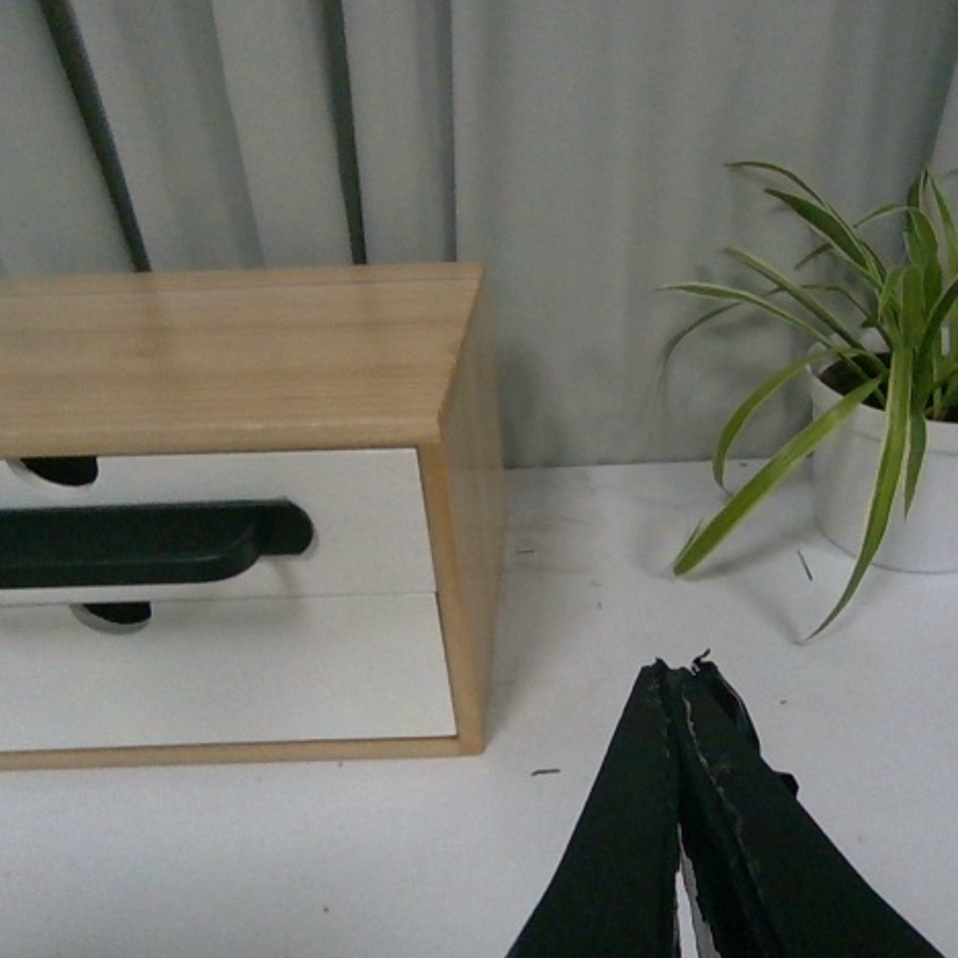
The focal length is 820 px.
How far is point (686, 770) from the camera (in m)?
0.082
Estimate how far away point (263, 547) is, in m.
0.364
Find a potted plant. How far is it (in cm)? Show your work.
Location: (924, 367)
Opposite edges: (943, 176), (945, 567)
Apparent span = √((945 − 943)² + (567 − 176)²) = 391 px
Actual span ≈ 27.6 cm
Depth = focal length × actual span ÷ apparent span = 820 × 27.6 ÷ 391 = 57.9 cm
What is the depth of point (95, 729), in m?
0.436
